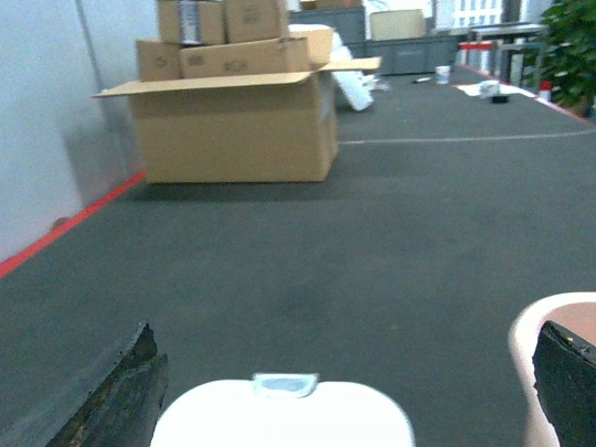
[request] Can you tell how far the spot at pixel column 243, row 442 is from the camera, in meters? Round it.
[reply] 0.39 m
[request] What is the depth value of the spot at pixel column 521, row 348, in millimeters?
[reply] 259 mm
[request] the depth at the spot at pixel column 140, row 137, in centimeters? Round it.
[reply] 110 cm
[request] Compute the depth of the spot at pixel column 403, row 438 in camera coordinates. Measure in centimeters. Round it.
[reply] 37 cm
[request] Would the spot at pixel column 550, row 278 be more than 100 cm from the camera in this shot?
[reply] no
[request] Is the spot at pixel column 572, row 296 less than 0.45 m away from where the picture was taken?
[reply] yes
